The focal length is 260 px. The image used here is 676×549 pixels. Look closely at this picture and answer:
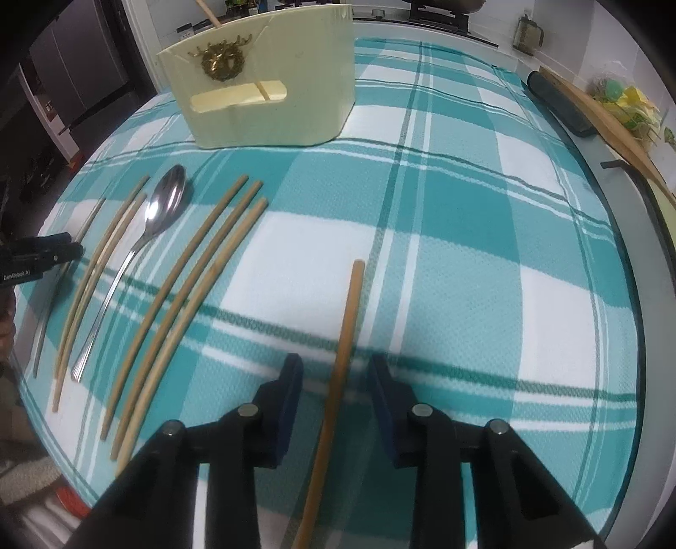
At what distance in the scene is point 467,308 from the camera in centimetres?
13.1

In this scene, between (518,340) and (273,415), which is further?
(518,340)

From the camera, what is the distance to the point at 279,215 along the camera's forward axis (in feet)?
0.548

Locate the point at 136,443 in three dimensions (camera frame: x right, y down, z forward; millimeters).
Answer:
(-124, 95, 107)

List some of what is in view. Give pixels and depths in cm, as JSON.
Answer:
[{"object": "chopsticks", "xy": [189, 310], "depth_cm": 13.8}]

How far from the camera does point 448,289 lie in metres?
0.137

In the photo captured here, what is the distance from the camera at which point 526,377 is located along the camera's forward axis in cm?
11.1

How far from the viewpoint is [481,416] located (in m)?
0.106

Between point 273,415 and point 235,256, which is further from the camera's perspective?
point 235,256

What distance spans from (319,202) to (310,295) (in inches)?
2.71

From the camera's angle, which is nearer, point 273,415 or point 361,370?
point 273,415

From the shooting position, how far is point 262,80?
0.461ft

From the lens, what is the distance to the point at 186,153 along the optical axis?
218 mm

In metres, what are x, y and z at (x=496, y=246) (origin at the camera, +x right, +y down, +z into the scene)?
(0.108, -0.030, 0.146)

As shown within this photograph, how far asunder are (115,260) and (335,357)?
0.670ft

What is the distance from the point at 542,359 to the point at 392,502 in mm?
116

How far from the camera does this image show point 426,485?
4.6 centimetres

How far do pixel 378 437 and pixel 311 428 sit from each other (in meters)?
0.033
